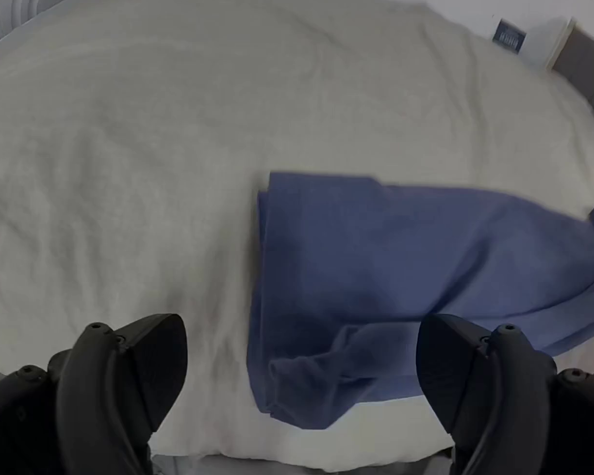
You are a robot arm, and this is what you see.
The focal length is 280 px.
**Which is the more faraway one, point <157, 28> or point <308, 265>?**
point <157, 28>

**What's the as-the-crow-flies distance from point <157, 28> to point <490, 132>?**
around 53.2 centimeters

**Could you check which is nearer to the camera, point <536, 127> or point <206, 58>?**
point <206, 58>

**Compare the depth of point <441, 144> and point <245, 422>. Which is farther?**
point <441, 144>

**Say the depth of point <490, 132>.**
around 31.1 centimeters

